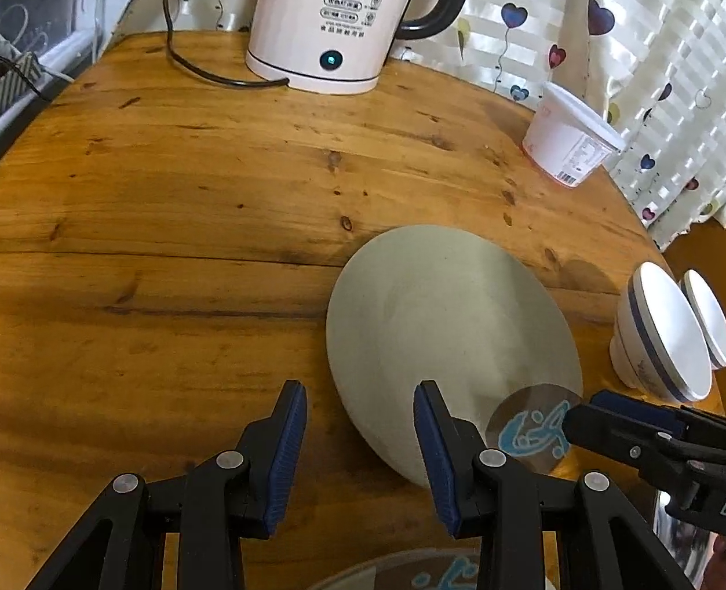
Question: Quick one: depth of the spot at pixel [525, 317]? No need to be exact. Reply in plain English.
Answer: It's roughly 0.20 metres from the lens.

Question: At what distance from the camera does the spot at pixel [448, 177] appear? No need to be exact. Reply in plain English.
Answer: About 0.27 metres.

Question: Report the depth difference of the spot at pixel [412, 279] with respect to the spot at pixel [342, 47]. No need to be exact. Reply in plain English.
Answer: I'd say -0.08 metres.

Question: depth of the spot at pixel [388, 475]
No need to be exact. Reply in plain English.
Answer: Around 0.14 metres.

